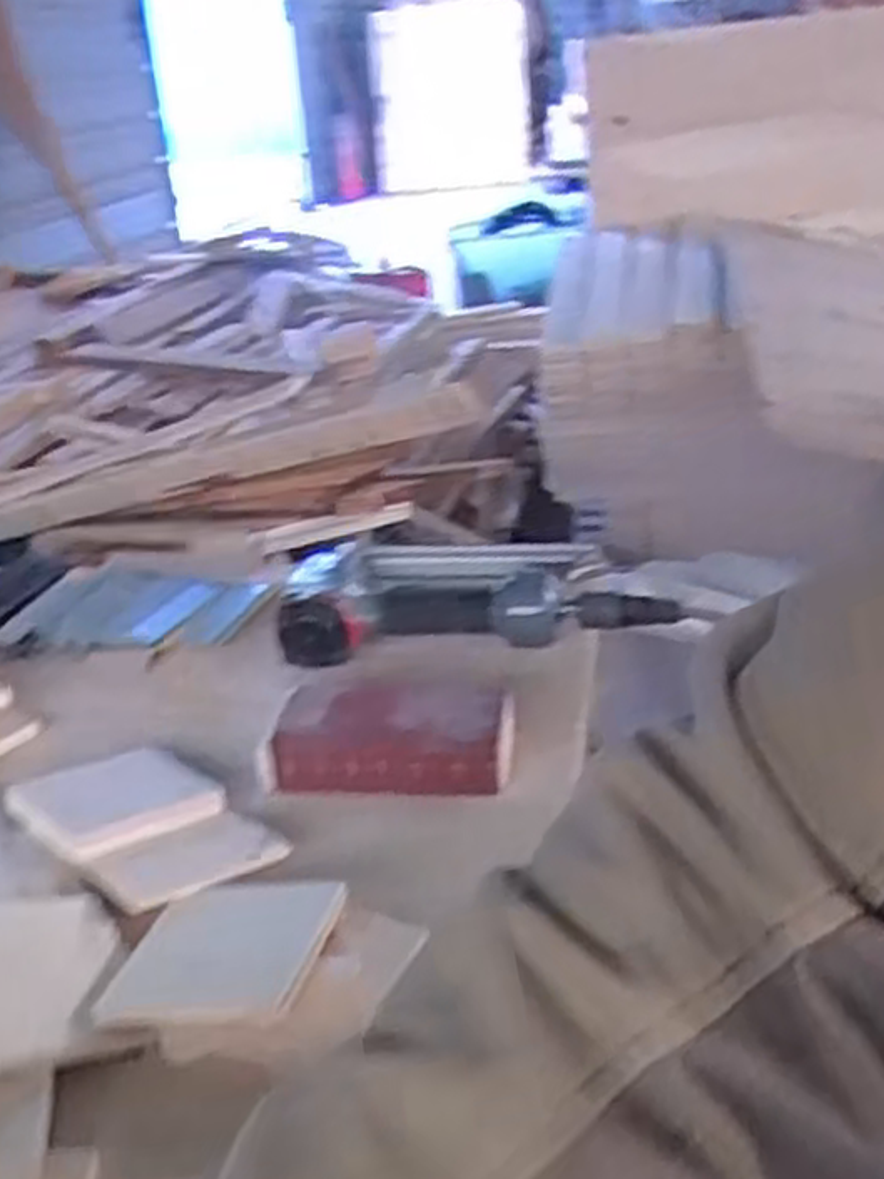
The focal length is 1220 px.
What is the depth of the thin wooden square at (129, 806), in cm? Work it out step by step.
Edge pixels: (27, 833), (212, 777)
Real size across the line of sight ≈ 11.3 cm
Size in pixels = √((212 - 27)² + (833 - 777)²) = 193 px
Depth = focal length · real size / size in pixels = 1220 · 11.3 / 193 = 71.4 cm
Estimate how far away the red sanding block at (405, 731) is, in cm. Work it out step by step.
Edge pixels: (270, 736), (514, 739)
Real size across the line of sight ≈ 14.8 cm
Size in pixels = √((514 - 270)² + (739 - 736)²) = 244 px
Depth = focal length · real size / size in pixels = 1220 · 14.8 / 244 = 74.0 cm
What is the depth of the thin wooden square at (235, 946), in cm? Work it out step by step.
Edge pixels: (93, 1024), (345, 885)
Real size across the line of sight ≈ 13.7 cm
Size in pixels = √((345 - 93)² + (1024 - 885)²) = 288 px
Depth = focal length · real size / size in pixels = 1220 · 13.7 / 288 = 58.0 cm
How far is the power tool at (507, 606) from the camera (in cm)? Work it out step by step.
Edge pixels: (277, 637), (678, 601)
Real size across the line of sight ≈ 30.0 cm
Size in pixels = √((678 - 277)² + (637 - 601)²) = 403 px
Depth = focal length · real size / size in pixels = 1220 · 30.0 / 403 = 90.8 cm
